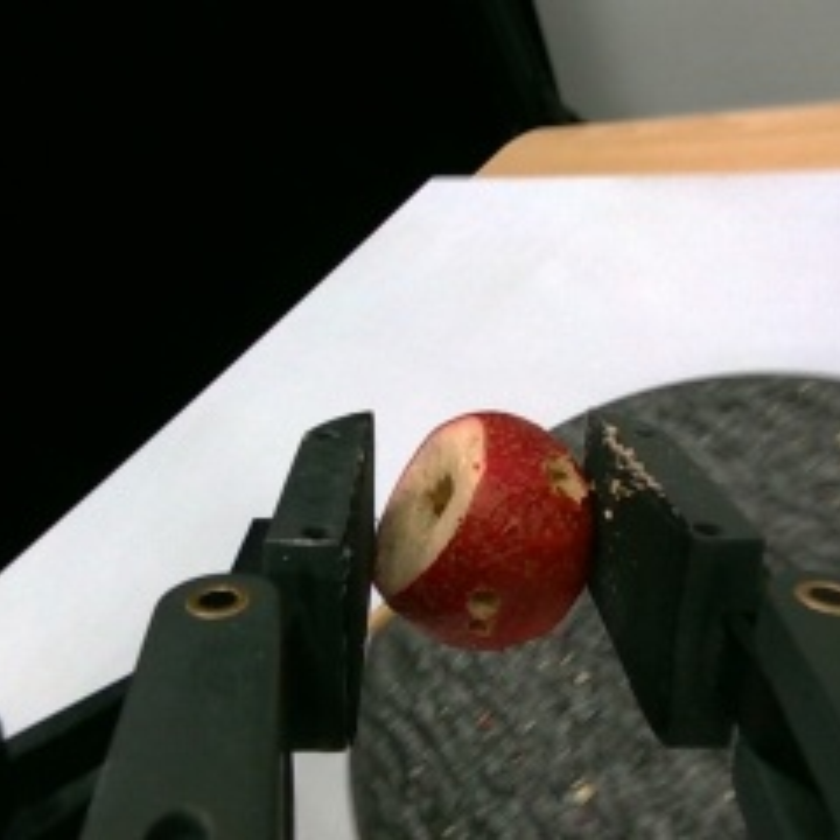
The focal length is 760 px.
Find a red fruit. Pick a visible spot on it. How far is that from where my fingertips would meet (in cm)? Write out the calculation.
Where the fingertips would meet: at (485, 463), depth ≈ 11.2 cm
Red fruit: at (484, 516), depth ≈ 8.9 cm
Forward = object depth - fingertip depth = 8.9 - 11.2 = -2.3 cm
Right of the fingertips ≈ -0.2 cm
Down from the fingertips ≈ 0.5 cm
Distance = √(forward² + right² + down²) = √((-2.3)² + (-0.2)² + 0.5²) = 2.4 cm
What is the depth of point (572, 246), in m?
0.42
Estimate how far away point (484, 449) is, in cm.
9.2
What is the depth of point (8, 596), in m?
0.47
